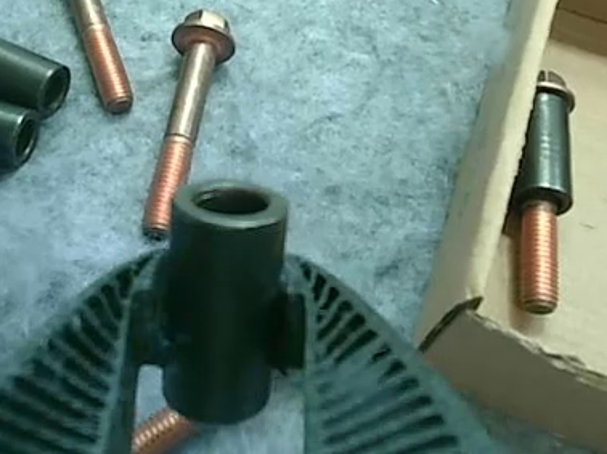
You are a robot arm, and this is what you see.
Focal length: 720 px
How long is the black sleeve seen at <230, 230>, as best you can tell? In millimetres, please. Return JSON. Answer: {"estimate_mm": 39}
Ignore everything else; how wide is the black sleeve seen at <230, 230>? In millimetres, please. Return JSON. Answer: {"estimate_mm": 19}
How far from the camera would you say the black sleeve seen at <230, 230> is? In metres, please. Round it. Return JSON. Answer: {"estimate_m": 0.11}
